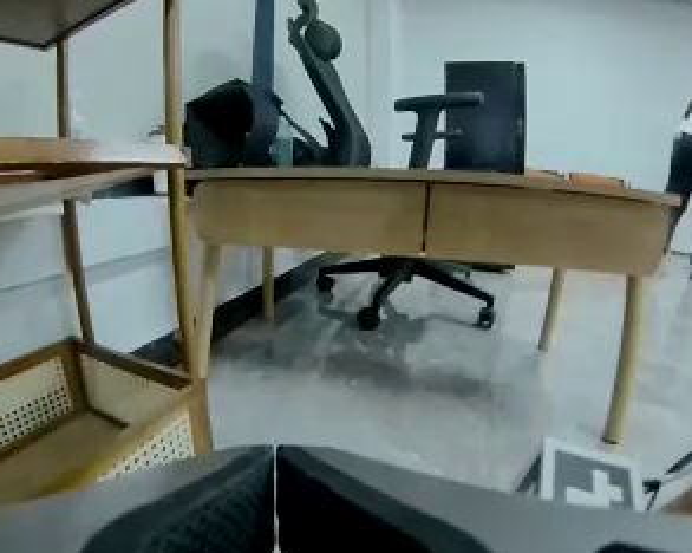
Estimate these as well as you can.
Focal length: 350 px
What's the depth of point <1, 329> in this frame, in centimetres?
It's 36.5 centimetres away.
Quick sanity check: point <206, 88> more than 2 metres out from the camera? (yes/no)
No.
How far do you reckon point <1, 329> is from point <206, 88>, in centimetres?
Approximately 102.9 centimetres.
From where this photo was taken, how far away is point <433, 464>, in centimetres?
About 57.7 centimetres from the camera.
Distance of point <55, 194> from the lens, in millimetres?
Roughly 218 millimetres.
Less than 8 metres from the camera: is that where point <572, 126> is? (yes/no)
Yes.
